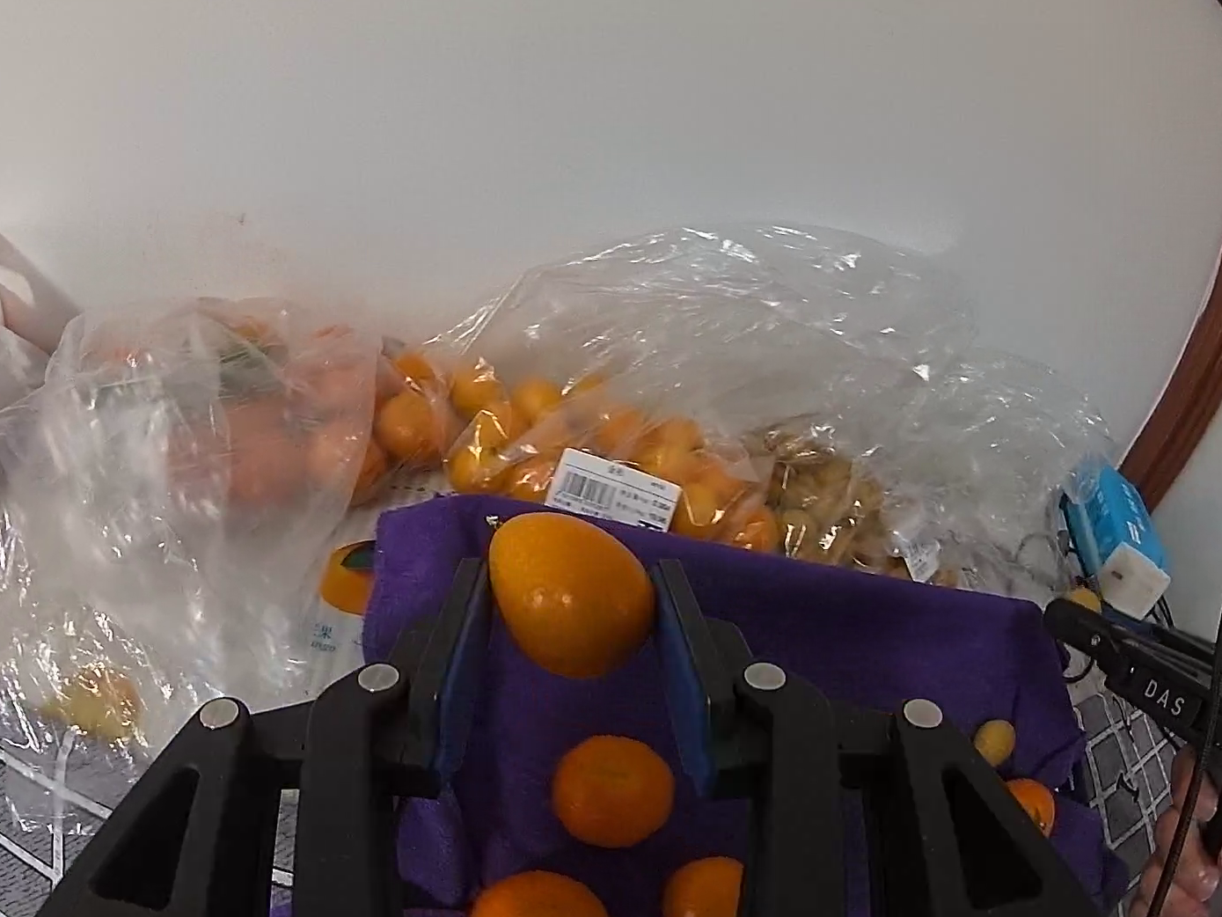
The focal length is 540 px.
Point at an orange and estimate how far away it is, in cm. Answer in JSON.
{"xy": [575, 597], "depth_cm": 10.0}
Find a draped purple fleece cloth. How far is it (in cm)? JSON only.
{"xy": [878, 641], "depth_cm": 21.7}
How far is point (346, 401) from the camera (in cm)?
22.5
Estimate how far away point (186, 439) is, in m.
0.176
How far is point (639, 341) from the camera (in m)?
0.261
